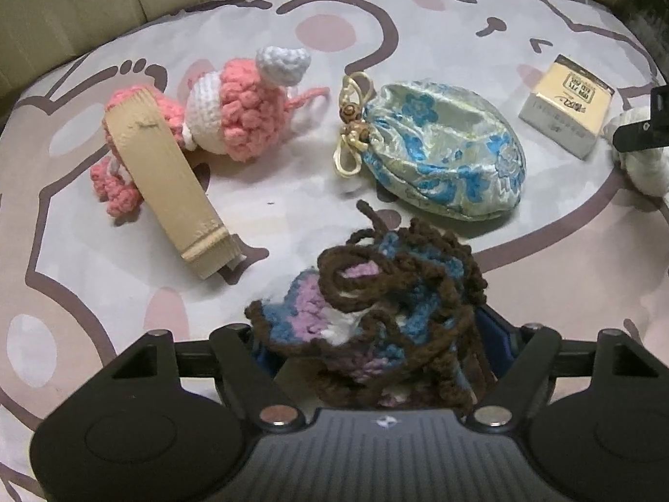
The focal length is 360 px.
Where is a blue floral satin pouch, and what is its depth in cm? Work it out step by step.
Pixel: (445, 157)
Opposite edges: (342, 126), (526, 169)
Apparent size = sqrt((526 - 342)**2 + (169 - 126)**2) = 189 px
Actual size ~ 9.9 cm
Depth = focal length * actual size / apparent size = 360 * 9.9 / 189 = 18.9 cm
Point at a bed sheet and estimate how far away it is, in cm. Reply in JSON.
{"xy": [557, 259], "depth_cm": 18.3}
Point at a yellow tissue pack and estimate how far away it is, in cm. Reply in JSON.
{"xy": [566, 106], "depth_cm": 20.8}
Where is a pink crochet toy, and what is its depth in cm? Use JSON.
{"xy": [241, 104], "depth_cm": 15.7}
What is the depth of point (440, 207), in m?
0.173
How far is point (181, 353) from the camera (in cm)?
7.9
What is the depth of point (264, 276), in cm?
16.7
